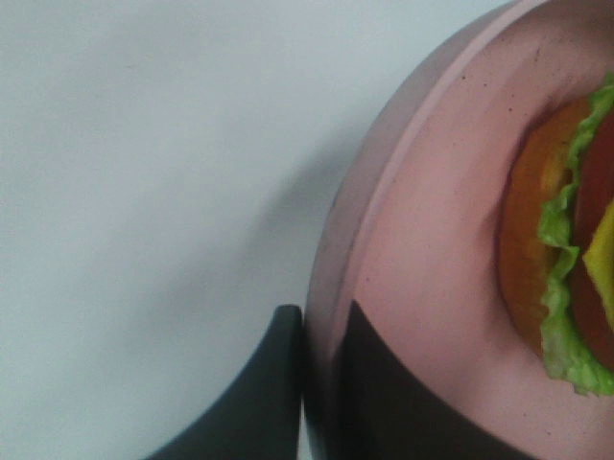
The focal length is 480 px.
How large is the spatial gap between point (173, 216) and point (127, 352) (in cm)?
7.5

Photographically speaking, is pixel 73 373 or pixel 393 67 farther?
pixel 393 67

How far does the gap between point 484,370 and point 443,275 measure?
3.8 cm

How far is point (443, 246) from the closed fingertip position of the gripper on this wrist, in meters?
0.052

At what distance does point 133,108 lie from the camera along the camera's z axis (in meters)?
0.253

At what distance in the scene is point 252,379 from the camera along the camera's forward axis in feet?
0.271

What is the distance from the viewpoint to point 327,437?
95 mm

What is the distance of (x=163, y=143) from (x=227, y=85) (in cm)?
5.2

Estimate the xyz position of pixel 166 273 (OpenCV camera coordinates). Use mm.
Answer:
(-77, 33, 264)

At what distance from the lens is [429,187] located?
138 mm

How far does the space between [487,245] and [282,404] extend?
102 mm

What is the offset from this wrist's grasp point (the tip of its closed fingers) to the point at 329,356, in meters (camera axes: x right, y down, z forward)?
(0.004, -0.003, -0.025)

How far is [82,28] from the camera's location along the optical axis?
0.239 m

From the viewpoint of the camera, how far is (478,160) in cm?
14.6

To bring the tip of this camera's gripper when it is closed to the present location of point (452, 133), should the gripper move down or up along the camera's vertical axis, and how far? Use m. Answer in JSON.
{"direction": "up", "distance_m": 0.054}

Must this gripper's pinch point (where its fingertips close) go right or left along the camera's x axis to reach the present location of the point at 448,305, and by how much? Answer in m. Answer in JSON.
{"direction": "right", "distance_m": 0.043}

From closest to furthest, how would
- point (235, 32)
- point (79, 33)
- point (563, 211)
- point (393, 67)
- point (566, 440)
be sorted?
point (563, 211) → point (566, 440) → point (79, 33) → point (235, 32) → point (393, 67)

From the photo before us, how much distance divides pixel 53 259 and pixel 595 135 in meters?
0.231

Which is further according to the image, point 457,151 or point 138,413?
point 138,413

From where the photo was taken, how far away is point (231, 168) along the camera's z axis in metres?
0.283

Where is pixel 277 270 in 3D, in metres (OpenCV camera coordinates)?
(-0.019, 0.037, 0.301)

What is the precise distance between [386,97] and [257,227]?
0.451 feet

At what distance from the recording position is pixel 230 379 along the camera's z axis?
0.285 m

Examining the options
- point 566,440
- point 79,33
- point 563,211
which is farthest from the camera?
point 79,33

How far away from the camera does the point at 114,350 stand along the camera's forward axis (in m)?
0.250

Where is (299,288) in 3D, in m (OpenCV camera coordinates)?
(-0.005, 0.049, 0.309)

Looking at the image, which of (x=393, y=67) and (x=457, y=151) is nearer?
(x=457, y=151)
